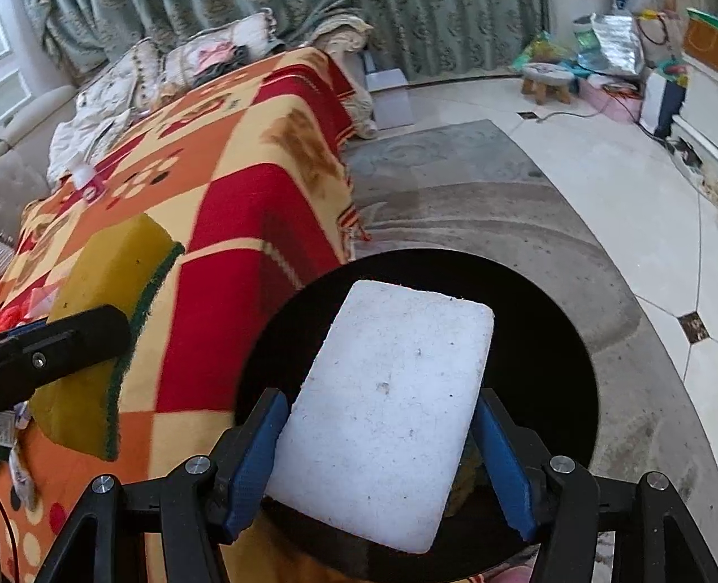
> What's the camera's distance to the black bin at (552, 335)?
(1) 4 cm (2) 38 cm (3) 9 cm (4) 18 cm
4
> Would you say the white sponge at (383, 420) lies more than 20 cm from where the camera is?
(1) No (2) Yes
1
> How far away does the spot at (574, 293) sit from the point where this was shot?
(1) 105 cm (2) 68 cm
2
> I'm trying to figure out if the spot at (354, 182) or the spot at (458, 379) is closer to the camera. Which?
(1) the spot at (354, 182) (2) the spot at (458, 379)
2
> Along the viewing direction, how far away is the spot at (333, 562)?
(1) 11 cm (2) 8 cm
1
